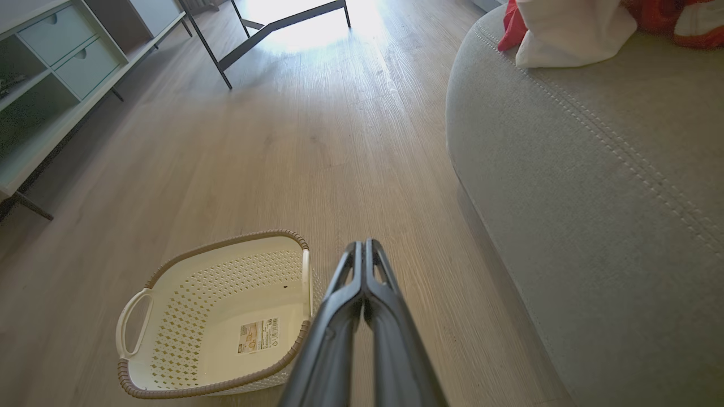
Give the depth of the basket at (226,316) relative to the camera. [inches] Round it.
Approximately 22 in
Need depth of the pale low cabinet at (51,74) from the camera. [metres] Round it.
Approximately 1.03 m
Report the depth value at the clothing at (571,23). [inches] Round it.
Approximately 9 in
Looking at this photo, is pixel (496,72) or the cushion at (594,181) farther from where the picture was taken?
Pixel (496,72)
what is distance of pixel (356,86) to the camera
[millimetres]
Approximately 1045 mm
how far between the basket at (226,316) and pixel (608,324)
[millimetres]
Approximately 590 mm
